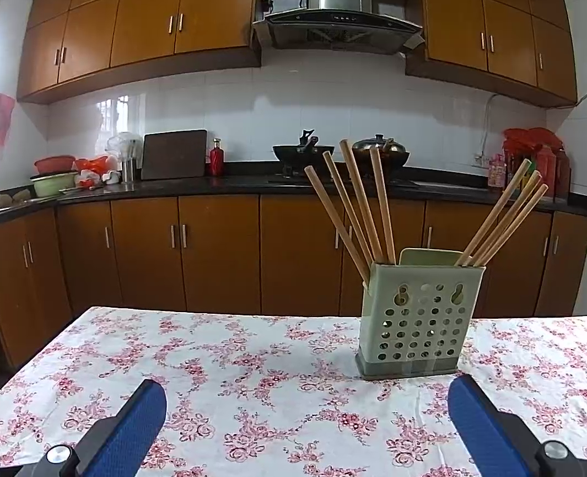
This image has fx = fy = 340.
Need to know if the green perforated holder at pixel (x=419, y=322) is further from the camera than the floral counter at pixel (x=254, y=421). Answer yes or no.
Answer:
yes
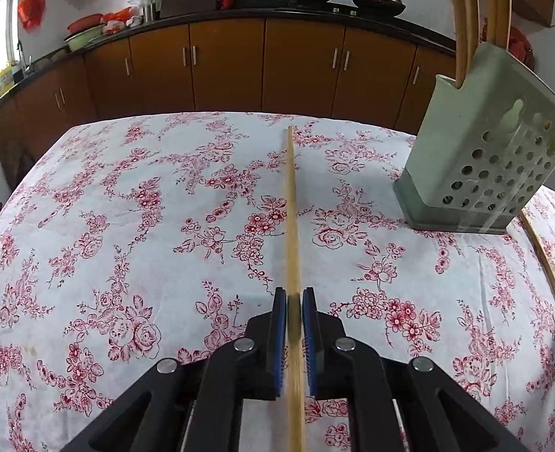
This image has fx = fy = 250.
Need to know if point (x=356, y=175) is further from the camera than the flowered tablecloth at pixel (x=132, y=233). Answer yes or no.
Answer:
yes
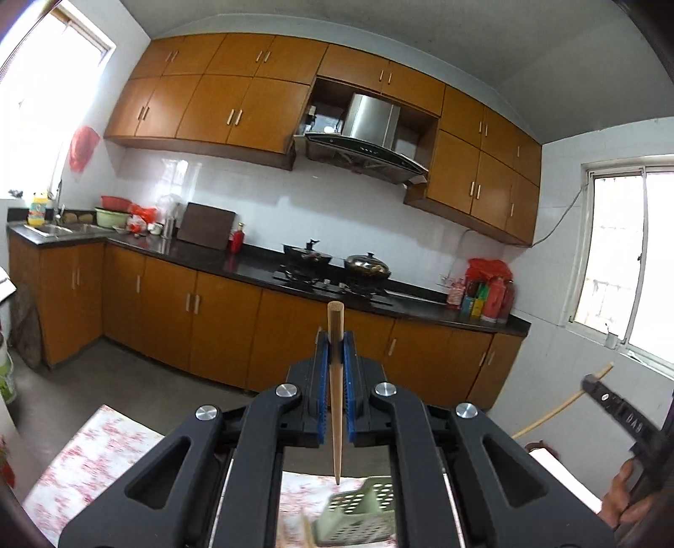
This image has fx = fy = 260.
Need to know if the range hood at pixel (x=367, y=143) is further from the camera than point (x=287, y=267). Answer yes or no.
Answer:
no
